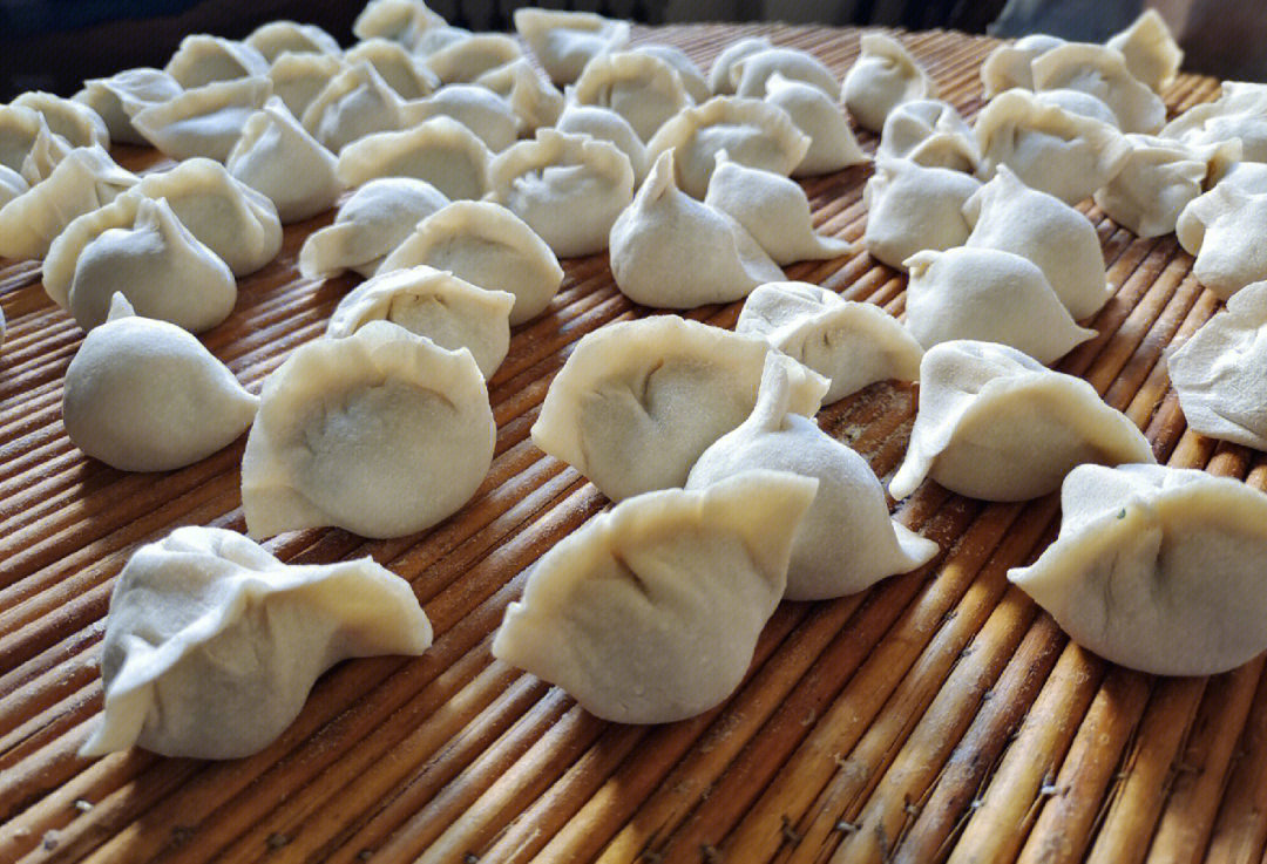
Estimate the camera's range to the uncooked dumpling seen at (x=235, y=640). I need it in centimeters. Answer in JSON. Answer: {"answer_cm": 32.0}
